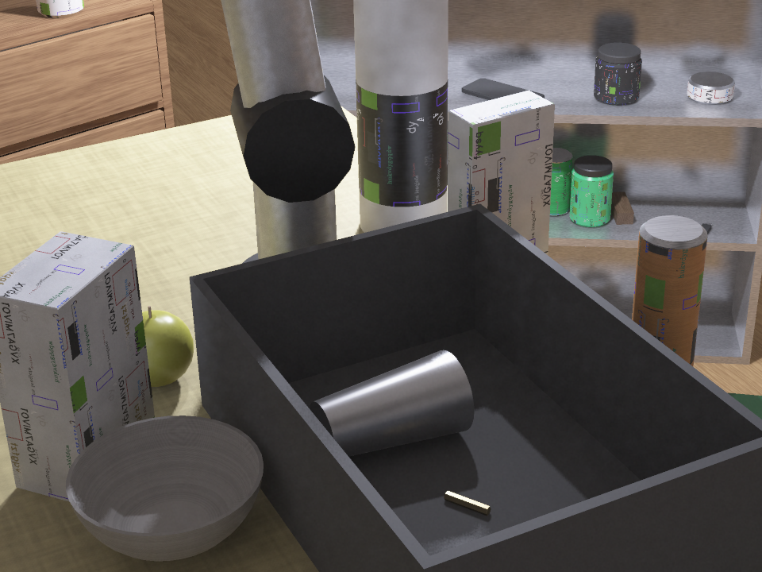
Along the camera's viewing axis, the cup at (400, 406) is 103.6 cm out.
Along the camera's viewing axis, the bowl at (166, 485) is 103.0 cm out.
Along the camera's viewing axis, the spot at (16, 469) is 103.4 cm out.
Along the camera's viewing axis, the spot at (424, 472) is 104.7 cm out.
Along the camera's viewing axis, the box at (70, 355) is 96.4 cm out.
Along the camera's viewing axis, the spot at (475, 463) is 105.5 cm out.
